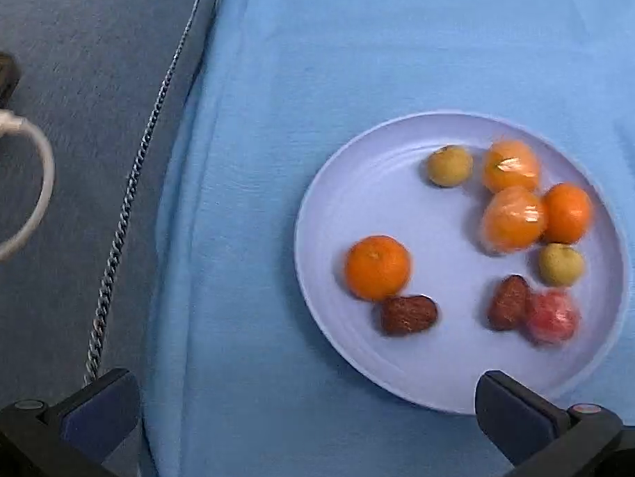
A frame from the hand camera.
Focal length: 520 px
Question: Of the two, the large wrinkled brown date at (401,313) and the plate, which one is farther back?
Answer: the plate

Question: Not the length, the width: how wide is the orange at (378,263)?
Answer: 0.036 m

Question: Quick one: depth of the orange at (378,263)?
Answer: 0.276 m

